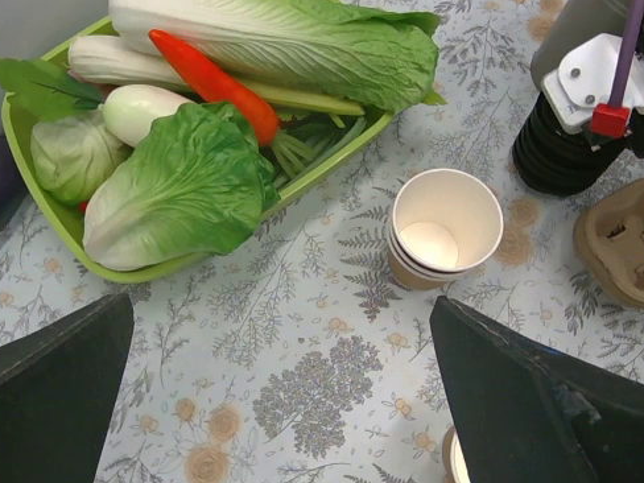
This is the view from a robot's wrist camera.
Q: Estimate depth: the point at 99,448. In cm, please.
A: Approximately 12.3 cm
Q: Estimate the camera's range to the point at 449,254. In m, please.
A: Approximately 0.494 m
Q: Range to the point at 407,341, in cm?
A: Approximately 50.6 cm
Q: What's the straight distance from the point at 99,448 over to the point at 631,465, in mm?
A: Approximately 111 mm
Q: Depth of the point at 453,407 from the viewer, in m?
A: Approximately 0.134 m
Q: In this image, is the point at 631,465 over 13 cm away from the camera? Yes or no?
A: No
